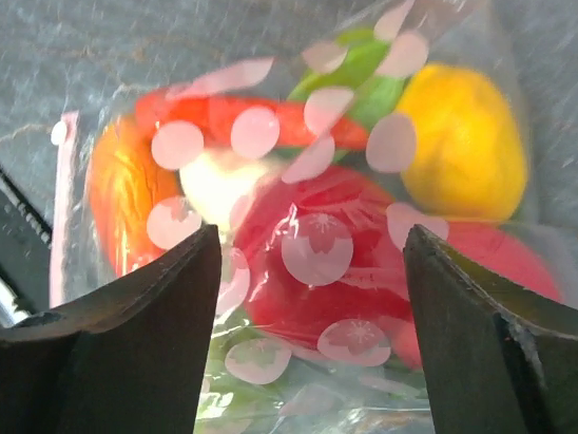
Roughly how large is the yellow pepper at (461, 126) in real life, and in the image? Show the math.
True size ≈ 7.2 cm
Edge pixels: (457, 68), (468, 216)
Size in pixels = √((468 − 457)² + (216 − 68)²) = 148 px
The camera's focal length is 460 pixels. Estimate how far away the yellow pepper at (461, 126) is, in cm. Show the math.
Distance = focal length × true size / size in pixels = 460 × 7.2 / 148 = 22.4 cm
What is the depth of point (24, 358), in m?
0.049
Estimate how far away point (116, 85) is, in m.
0.335
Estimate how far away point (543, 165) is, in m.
0.262
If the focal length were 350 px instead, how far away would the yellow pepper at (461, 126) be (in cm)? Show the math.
Distance = focal length × true size / size in pixels = 350 × 7.2 / 148 = 17.0 cm
